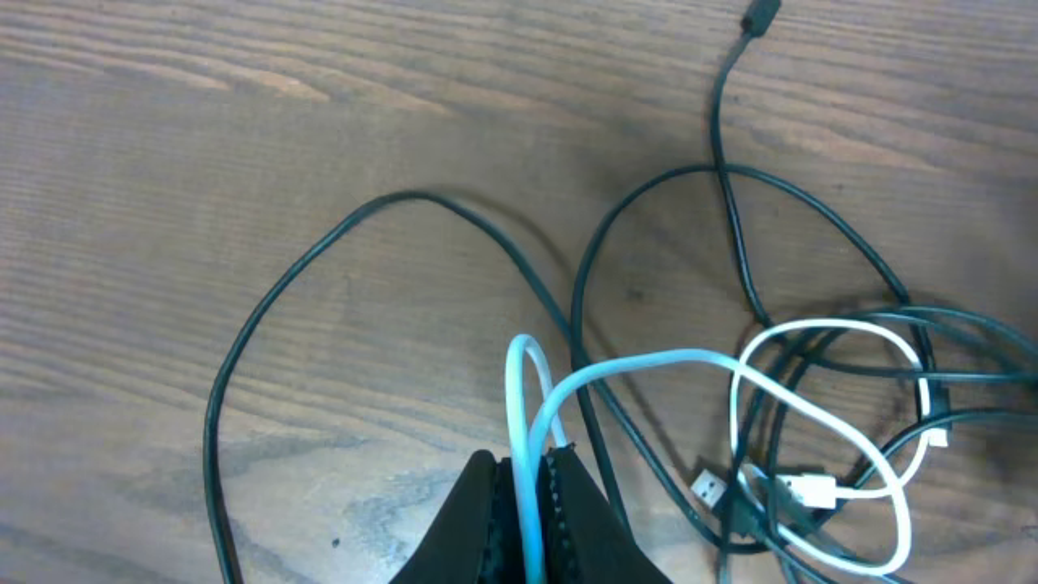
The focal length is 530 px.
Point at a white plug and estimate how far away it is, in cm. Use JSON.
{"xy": [813, 487], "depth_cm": 23.7}
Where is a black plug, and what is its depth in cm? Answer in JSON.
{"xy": [754, 23], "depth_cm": 30.7}
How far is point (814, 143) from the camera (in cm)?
28.8
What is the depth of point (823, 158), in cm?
28.5
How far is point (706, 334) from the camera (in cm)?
26.2
